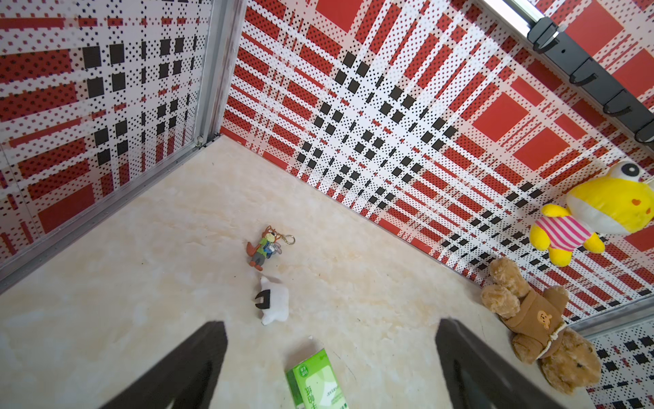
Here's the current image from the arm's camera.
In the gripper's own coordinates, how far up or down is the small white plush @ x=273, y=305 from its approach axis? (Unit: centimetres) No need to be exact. Down by 18 cm
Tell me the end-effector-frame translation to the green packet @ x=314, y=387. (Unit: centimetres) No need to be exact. Left by 2 cm, down by 23 cm, forward by 9 cm
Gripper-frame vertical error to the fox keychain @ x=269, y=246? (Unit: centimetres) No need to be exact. Down by 15 cm
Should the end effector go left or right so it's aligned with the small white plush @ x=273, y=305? Left
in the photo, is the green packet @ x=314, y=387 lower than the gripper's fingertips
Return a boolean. True
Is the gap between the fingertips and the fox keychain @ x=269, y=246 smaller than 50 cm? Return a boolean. True
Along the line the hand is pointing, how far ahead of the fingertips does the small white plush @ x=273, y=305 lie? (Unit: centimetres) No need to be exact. Approximately 16 cm
